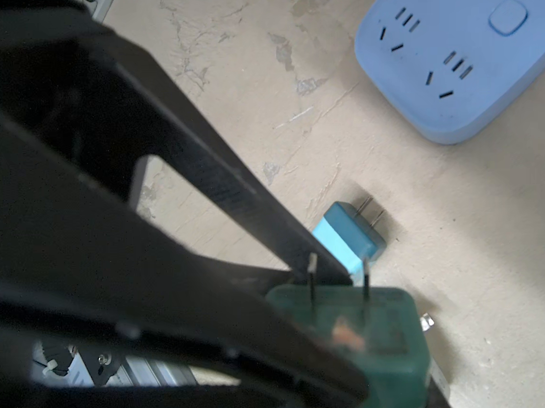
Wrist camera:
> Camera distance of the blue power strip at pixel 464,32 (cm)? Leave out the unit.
16.1
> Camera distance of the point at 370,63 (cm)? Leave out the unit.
19.3
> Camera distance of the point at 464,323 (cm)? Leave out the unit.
17.5
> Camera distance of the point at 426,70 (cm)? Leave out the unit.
17.2
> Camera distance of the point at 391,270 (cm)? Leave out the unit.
20.4
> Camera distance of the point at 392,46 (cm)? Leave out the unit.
18.5
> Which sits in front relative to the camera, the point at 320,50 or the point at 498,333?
point at 498,333
